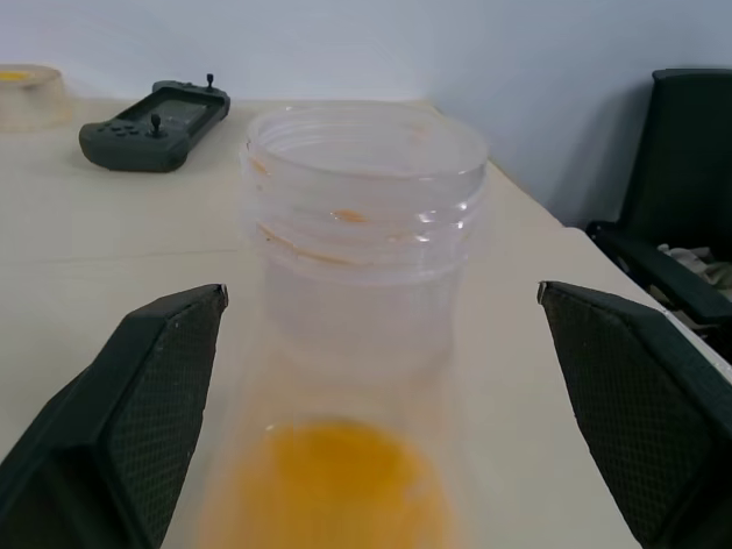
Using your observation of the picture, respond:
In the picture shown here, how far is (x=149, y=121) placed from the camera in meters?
0.509

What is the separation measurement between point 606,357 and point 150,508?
74 mm

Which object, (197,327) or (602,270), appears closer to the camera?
(197,327)

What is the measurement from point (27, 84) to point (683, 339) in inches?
27.38

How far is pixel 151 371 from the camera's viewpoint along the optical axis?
0.065 m

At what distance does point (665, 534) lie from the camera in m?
0.064

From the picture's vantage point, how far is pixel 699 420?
0.191 ft

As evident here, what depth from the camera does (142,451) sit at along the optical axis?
6.2cm

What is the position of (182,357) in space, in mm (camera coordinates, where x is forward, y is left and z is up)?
(75, 30, -14)

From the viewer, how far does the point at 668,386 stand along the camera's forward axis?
63mm

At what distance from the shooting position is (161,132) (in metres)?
0.474

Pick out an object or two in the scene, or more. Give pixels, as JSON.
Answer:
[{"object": "wide-mouthed vessel", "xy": [362, 239]}]

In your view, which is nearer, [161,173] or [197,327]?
[197,327]

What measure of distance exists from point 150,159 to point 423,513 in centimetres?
42.8

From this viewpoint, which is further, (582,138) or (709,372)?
(582,138)

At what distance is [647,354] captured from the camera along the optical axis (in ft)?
0.221

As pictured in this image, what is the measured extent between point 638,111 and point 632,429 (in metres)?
1.039

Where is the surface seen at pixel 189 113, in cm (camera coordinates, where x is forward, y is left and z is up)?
(54.6, 21.3, 19.4)
